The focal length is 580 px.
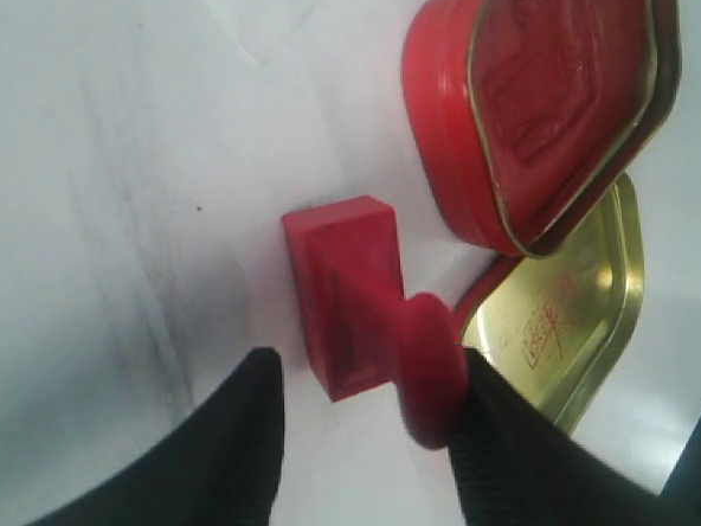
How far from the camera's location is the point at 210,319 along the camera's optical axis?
4.85 inches

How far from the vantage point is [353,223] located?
12.5cm

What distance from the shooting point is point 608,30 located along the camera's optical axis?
203 mm

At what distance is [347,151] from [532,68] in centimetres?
7.3

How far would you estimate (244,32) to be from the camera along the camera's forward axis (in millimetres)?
119

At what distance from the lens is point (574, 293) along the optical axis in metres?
0.238

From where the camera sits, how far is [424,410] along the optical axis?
0.098 meters

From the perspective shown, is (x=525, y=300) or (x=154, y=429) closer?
(x=154, y=429)

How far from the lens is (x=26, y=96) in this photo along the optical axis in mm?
95

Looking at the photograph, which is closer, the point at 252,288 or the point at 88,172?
the point at 88,172

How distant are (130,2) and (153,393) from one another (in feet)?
0.241

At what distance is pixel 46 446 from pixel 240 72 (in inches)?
3.11

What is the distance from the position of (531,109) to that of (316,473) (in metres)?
0.123

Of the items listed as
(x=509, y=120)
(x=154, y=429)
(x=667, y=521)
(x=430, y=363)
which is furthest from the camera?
(x=509, y=120)

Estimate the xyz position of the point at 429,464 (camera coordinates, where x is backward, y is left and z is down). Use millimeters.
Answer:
(-184, -24, 62)

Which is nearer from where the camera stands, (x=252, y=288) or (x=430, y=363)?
(x=430, y=363)

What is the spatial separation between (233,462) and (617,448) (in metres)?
0.265

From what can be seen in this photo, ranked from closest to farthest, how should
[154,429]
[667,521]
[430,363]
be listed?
[667,521]
[430,363]
[154,429]

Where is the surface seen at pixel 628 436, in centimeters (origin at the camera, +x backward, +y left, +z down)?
(-30.0, -14.0, 8.7)

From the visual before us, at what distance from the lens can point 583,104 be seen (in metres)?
0.200

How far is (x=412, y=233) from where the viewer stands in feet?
0.537

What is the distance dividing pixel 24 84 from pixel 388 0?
89 millimetres

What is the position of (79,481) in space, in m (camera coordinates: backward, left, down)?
(-0.111, 0.050, 0.040)
